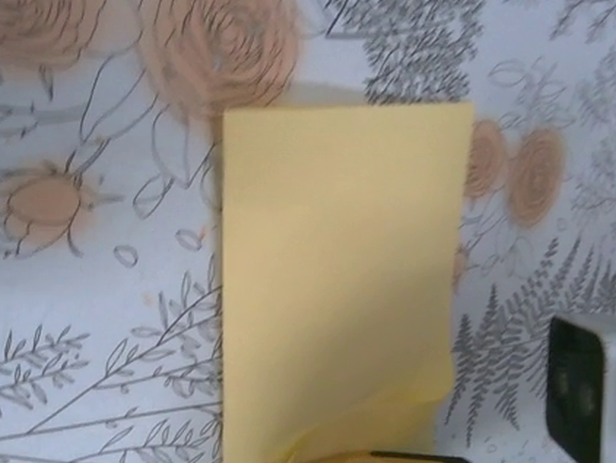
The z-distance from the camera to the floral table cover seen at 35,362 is 12.1 centimeters.
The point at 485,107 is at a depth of 19.8 centimeters.
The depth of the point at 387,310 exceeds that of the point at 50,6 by 8.2 centimeters.
